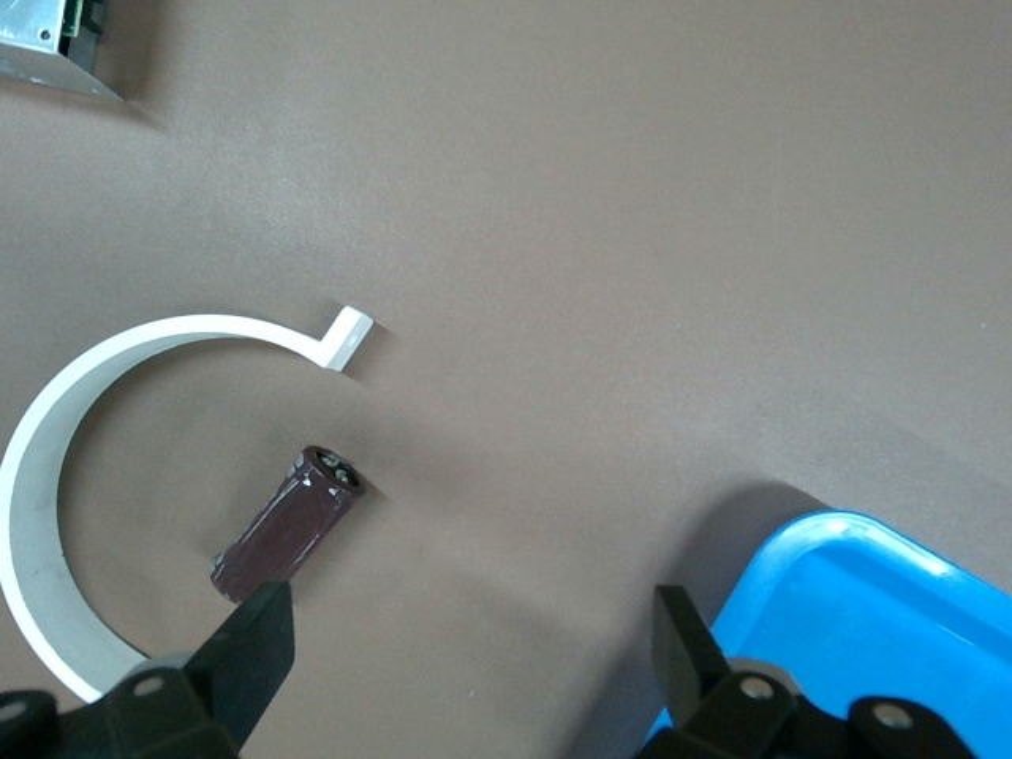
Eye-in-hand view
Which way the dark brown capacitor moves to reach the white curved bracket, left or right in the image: left.
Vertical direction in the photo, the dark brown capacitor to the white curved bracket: down.
